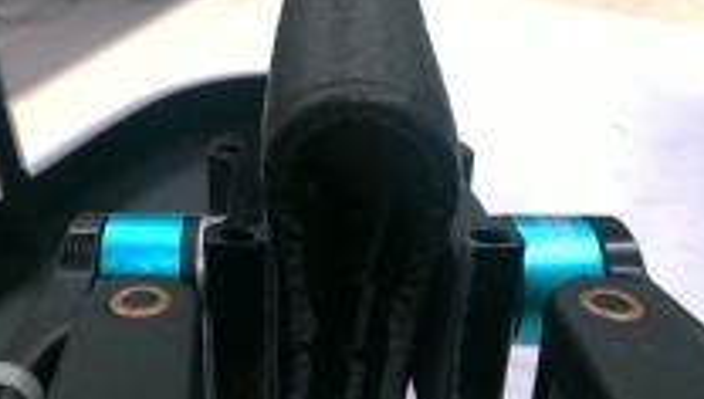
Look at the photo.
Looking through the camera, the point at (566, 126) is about 380mm away.
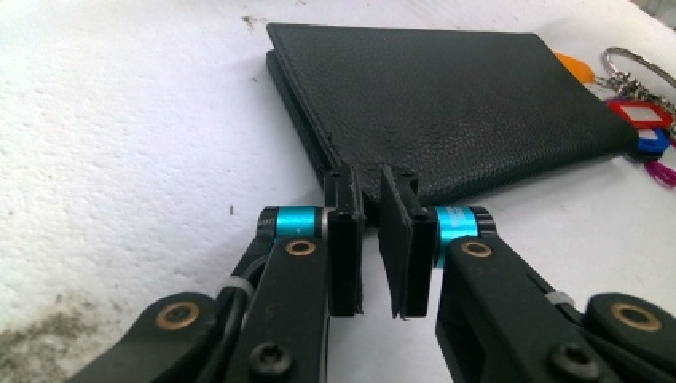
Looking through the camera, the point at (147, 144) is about 118mm away.
